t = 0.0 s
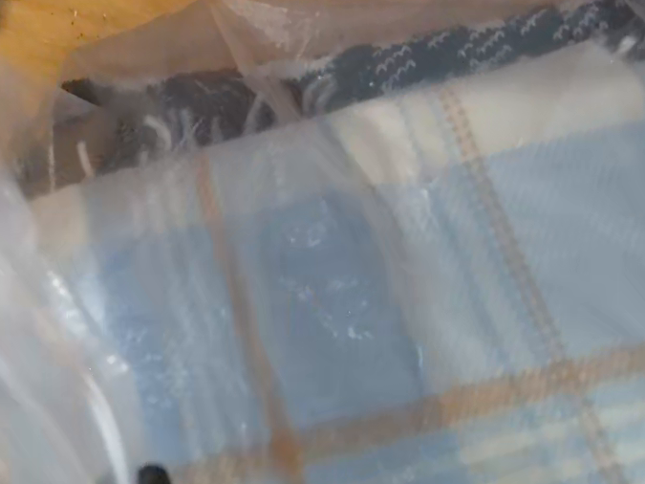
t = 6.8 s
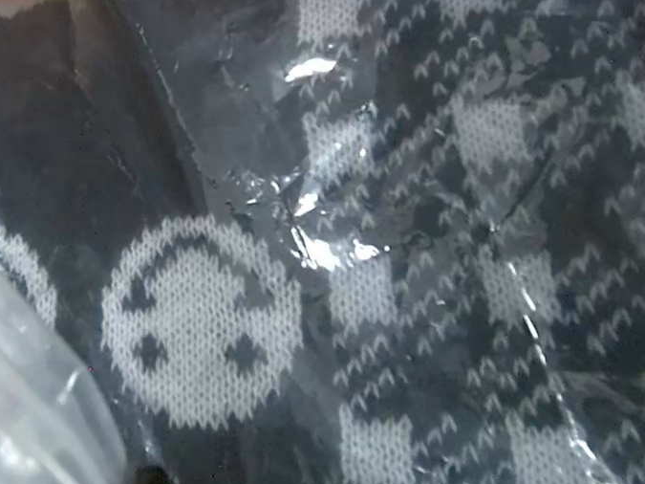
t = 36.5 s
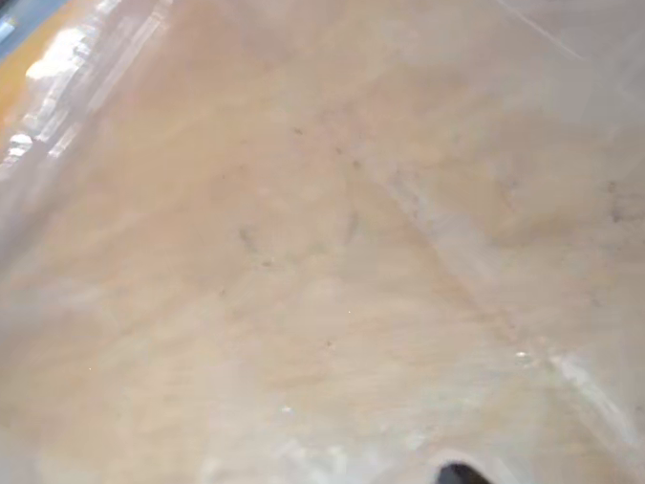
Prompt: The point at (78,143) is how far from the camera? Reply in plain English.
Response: I'd say 0.329 m.

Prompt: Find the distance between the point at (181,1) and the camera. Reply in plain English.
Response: The depth is 0.303 m.

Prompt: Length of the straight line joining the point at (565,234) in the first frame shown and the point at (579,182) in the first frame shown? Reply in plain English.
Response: approx 0.018 m

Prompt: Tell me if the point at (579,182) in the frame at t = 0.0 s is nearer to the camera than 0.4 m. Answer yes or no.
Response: Yes.

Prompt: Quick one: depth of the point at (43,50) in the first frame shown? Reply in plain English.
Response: Maybe 0.376 m.

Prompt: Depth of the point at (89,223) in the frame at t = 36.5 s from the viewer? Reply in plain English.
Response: Roughly 0.319 m from the viewpoint.

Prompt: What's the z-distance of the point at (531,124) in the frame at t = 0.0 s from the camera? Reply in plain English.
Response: Roughly 0.254 m from the viewpoint.

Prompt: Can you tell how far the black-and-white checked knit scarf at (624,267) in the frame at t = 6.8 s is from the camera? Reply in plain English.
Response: Approximately 0.188 m.

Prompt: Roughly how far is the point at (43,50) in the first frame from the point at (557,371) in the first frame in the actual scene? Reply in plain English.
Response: Close to 0.316 m.

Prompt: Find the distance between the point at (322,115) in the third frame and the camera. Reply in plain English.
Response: Somewhere near 0.262 m.

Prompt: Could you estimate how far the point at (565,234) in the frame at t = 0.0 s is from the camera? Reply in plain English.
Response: The camera is 0.241 m from the point at (565,234) in the frame at t = 0.0 s.

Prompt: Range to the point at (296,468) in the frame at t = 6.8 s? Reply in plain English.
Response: It's 0.190 m away.

